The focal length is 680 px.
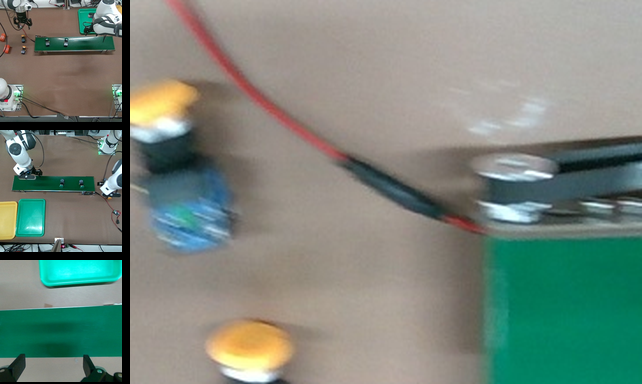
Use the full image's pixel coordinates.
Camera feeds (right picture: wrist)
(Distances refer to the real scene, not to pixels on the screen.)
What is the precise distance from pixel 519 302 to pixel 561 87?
0.340 feet

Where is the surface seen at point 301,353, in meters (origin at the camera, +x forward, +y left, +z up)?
(0.381, 0.048, -0.092)

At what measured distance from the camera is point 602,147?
0.336 meters

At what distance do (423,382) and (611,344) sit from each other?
0.125 m

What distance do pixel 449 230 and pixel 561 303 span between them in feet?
0.262

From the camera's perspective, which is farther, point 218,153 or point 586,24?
point 218,153

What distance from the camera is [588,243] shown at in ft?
0.920

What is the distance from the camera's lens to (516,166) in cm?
28.2

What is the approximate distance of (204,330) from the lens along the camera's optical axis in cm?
37.7

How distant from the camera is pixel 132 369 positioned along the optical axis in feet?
1.271

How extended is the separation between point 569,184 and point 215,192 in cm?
16.2

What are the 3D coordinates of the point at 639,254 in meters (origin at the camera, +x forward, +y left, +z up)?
(0.281, -0.101, -0.026)

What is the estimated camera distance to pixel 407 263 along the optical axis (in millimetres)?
360

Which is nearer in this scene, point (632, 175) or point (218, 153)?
point (632, 175)

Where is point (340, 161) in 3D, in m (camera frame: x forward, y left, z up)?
(0.341, 0.023, 0.015)

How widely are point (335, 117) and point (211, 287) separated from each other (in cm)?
11.9

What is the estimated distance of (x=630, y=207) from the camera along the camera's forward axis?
11.20 inches

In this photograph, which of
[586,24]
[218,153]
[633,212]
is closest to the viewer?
[633,212]

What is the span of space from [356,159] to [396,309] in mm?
87

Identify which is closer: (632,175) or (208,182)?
(632,175)

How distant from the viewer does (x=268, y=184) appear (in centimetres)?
34.7

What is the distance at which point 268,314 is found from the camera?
37.3cm

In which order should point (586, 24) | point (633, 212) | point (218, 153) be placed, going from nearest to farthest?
point (633, 212) → point (586, 24) → point (218, 153)
